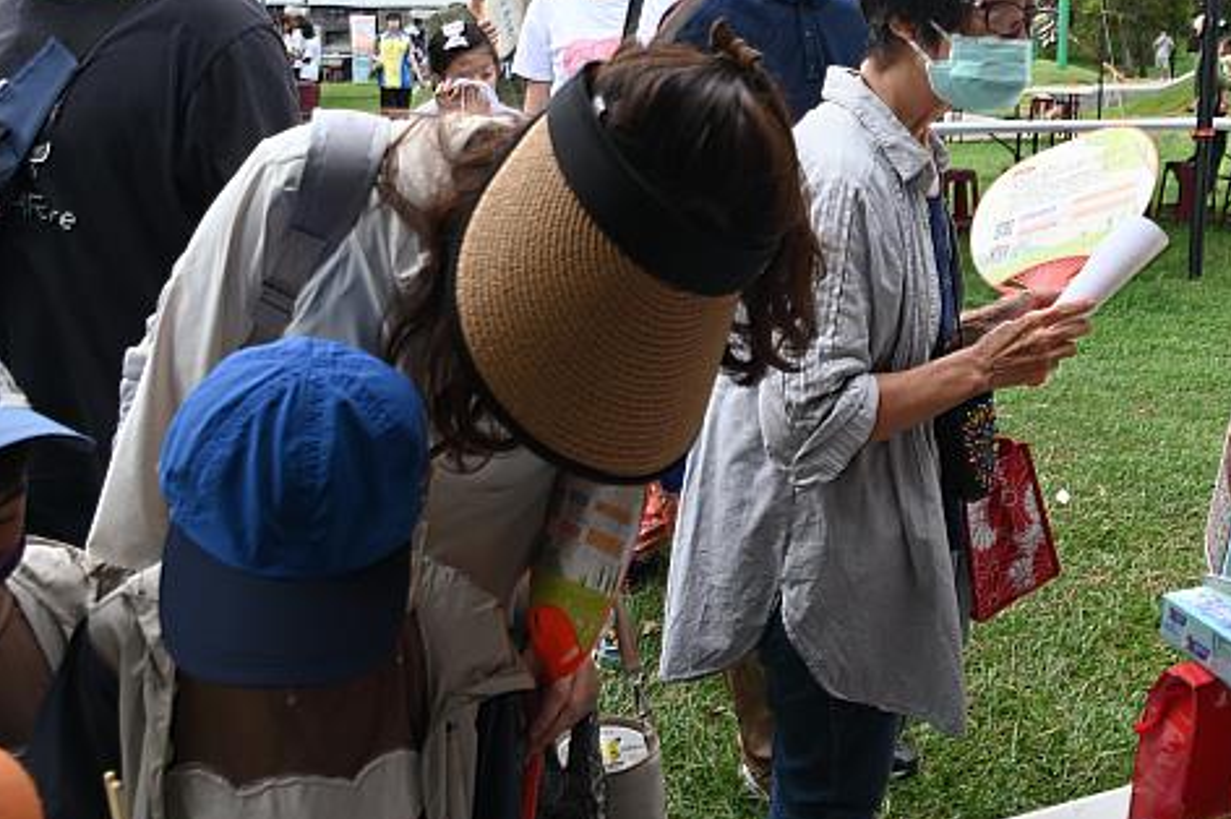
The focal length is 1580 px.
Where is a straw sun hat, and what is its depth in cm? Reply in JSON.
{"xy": [598, 296], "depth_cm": 115.2}
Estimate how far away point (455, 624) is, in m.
1.345
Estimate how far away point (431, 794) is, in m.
1.341
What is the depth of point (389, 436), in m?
1.152
